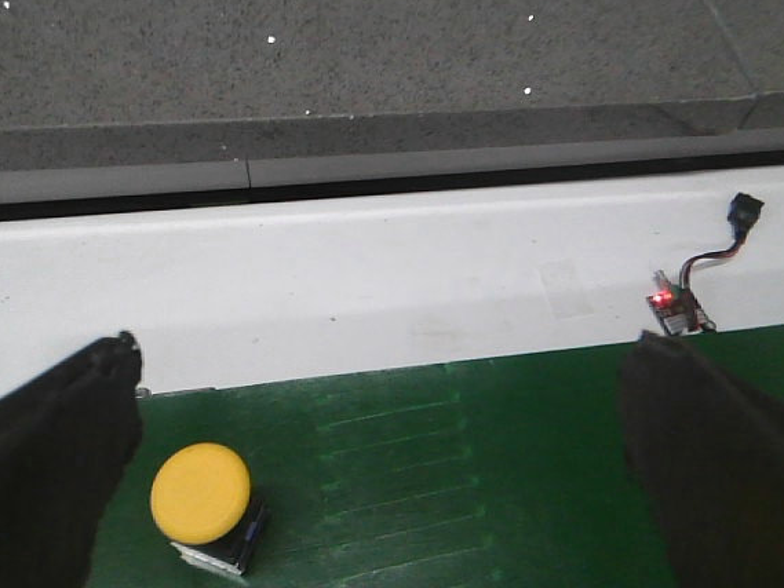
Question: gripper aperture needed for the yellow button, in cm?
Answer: About 3.4 cm

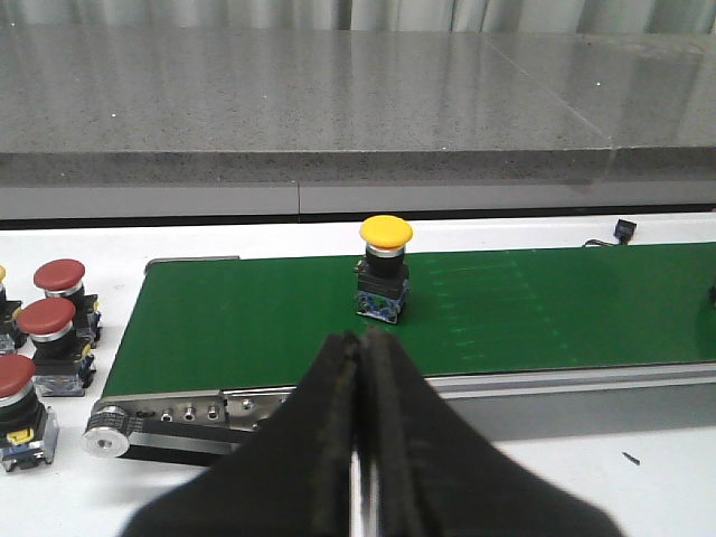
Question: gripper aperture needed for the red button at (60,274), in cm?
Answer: About 3.8 cm

